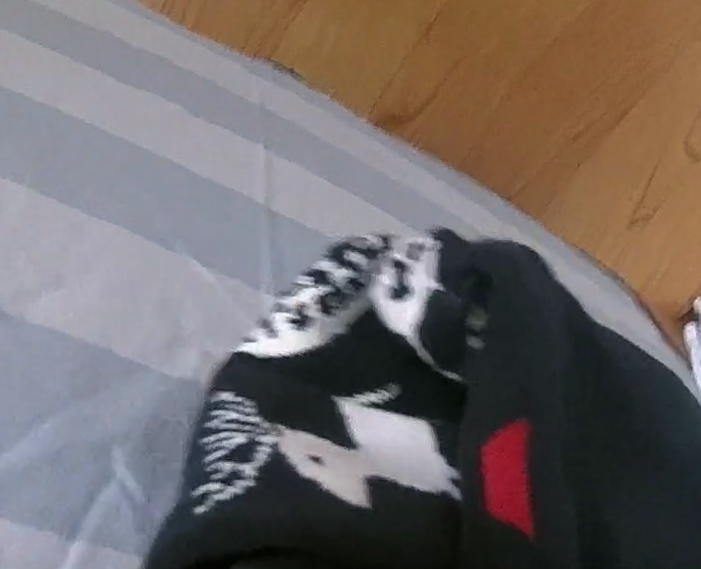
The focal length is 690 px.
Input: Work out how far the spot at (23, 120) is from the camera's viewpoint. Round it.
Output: 10in
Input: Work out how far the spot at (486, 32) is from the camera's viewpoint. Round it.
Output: 19in
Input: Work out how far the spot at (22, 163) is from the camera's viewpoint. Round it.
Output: 10in
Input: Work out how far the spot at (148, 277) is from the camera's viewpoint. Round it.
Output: 9in
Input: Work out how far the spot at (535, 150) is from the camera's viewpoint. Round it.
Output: 21in
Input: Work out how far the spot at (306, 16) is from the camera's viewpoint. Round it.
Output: 19in
